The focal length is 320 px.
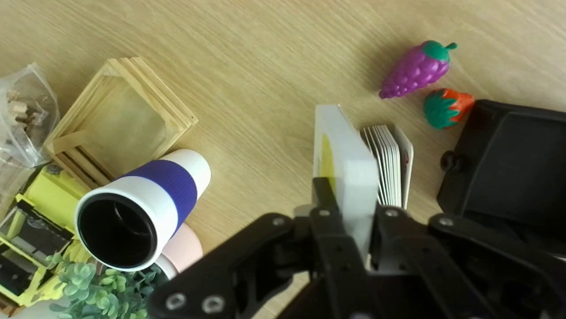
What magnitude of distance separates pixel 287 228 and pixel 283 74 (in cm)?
30.5

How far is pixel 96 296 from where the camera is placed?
1.260ft

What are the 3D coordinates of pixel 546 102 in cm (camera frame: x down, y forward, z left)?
(-6.5, 35.7, -29.1)

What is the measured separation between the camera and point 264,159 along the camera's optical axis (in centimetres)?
43.3

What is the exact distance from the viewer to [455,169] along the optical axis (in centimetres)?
36.0

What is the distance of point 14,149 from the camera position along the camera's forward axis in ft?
1.235

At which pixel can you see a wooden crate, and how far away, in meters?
[156,90], 0.390 meters

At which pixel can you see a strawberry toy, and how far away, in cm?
(449, 108), 33.6 cm

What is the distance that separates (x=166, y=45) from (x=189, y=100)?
0.071 metres

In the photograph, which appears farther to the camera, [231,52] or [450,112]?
[231,52]

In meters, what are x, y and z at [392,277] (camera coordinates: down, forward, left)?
(0.034, 0.095, -0.032)

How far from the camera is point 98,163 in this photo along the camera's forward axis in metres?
0.463

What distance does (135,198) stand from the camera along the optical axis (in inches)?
11.72

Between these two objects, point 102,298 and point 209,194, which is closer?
point 102,298

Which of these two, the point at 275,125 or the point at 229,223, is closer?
the point at 275,125

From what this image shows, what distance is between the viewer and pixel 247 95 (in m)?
0.407

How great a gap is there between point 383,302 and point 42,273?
49.6 cm

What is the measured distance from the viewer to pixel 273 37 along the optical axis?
0.380 meters

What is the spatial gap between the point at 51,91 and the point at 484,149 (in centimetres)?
53.7
